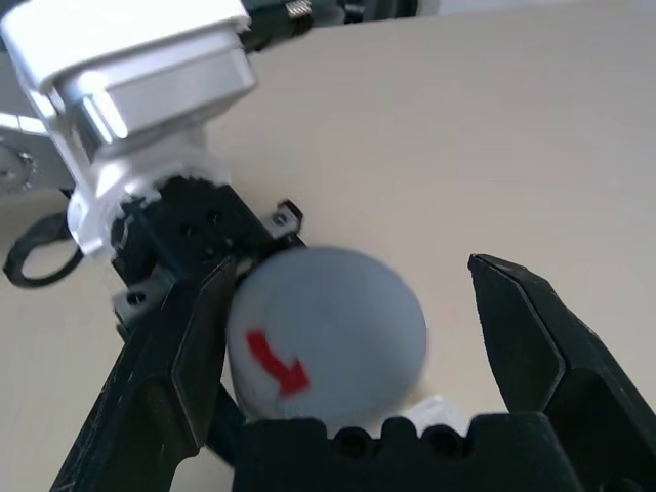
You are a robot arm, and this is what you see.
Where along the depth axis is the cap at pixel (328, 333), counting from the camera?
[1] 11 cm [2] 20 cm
1
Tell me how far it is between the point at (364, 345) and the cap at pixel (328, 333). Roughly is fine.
1 cm
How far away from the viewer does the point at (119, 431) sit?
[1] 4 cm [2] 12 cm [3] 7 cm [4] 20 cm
3
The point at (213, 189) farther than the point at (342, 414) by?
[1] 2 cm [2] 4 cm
2
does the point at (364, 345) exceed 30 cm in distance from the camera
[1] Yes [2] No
2
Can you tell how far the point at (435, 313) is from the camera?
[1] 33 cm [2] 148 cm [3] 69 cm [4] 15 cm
1
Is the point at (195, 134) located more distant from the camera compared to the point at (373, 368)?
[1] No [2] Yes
2
